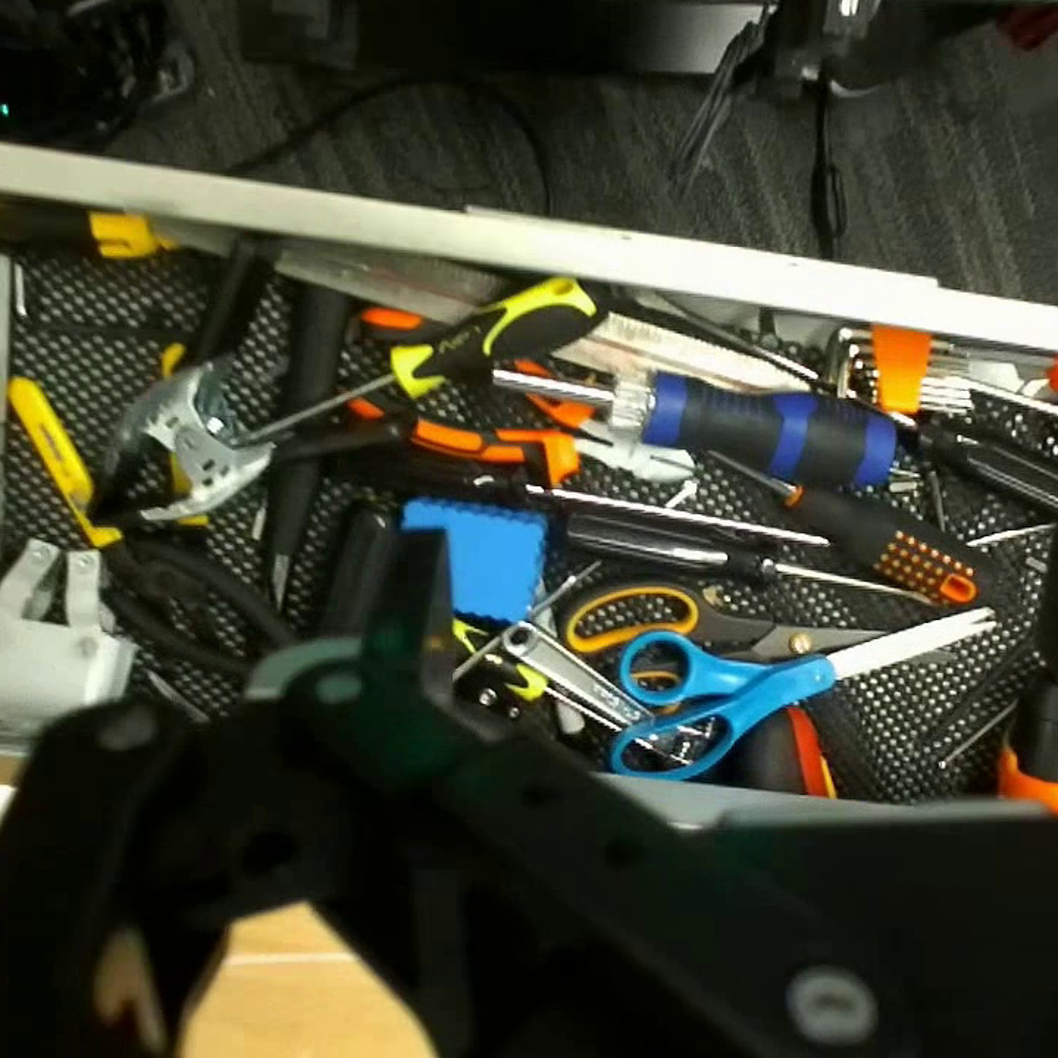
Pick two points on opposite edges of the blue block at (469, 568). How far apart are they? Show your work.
Physical size ≈ 5.2 cm
Opposite edges: (463, 611), (479, 507)
Apparent size = √((479 − 463)² + (611 − 507)²) = 105 px
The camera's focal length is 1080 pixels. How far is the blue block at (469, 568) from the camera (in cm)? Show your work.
Depth = focal length × physical size ÷ apparent size = 1080 × 5.2 ÷ 105 = 53.5 cm
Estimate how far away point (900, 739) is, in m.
0.594
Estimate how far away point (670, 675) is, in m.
0.559
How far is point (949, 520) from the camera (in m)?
0.562
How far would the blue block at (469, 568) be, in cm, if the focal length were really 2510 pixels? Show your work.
Depth = focal length × physical size ÷ apparent size = 2510 × 5.2 ÷ 105 = 124.3 cm
